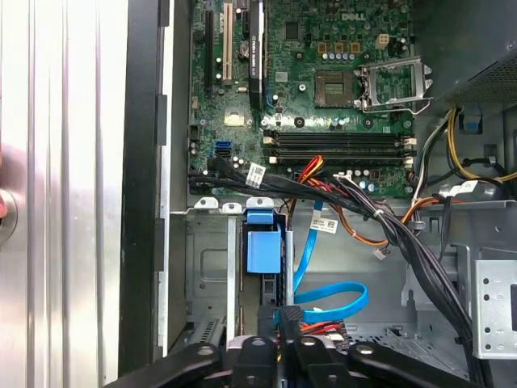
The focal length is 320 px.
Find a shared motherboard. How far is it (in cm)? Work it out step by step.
Location: (299, 80)
Opposite edges: (190, 91), (416, 99)
Apparent size = √((416 - 190)² + (99 - 91)²) = 226 px
Physical size ≈ 23.9 cm
Distance = focal length × physical size / apparent size = 320 × 23.9 / 226 = 33.8 cm
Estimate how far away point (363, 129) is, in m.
0.35
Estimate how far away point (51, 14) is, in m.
0.38
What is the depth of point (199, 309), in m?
0.35
